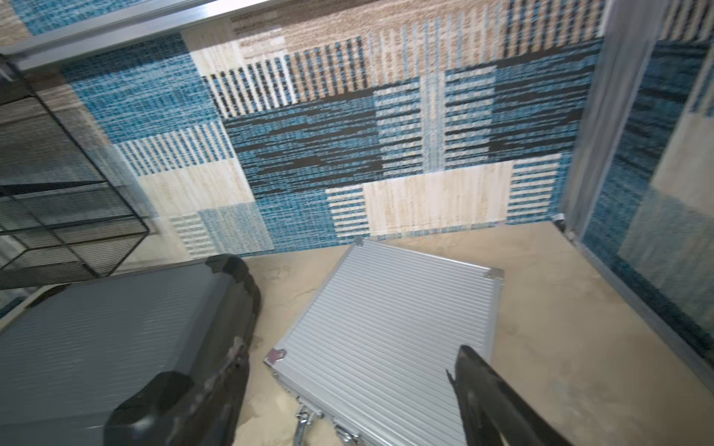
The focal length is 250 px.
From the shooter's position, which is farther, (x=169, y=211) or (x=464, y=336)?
(x=169, y=211)

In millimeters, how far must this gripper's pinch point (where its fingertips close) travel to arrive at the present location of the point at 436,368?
181

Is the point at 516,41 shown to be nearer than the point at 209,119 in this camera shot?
Yes

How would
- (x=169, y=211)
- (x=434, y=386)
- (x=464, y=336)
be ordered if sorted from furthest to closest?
(x=169, y=211), (x=464, y=336), (x=434, y=386)

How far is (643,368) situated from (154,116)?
0.710 m

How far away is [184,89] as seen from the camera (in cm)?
38.9

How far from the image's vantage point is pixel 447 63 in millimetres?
353

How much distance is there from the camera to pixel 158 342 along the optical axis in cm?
27.0

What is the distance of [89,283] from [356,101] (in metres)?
0.484

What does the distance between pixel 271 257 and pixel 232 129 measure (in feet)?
0.766

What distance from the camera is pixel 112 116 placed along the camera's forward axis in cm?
41.4

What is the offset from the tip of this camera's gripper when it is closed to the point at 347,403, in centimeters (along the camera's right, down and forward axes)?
(-0.6, 10.6, 13.5)

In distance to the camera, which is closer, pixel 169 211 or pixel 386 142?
pixel 386 142

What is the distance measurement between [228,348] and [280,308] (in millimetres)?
104

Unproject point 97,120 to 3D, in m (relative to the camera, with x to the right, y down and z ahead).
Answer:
(-0.428, -0.157, 0.419)

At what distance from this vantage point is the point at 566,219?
440 mm

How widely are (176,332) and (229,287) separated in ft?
0.237

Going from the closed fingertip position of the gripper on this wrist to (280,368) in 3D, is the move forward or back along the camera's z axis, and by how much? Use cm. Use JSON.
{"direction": "forward", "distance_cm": 17.1}

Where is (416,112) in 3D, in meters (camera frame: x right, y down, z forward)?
(0.098, -0.158, 0.389)

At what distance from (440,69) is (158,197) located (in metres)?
0.553

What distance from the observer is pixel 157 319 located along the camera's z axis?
296 millimetres

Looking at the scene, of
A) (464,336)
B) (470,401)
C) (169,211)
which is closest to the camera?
(470,401)

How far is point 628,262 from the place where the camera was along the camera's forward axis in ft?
1.181

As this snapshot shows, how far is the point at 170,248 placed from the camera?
56.0cm

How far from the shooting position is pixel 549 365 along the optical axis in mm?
272

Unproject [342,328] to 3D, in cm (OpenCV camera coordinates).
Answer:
(-1.2, 11.7, 29.2)

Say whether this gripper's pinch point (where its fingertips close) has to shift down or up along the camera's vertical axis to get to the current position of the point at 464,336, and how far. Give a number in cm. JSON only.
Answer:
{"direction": "down", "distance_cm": 5.9}
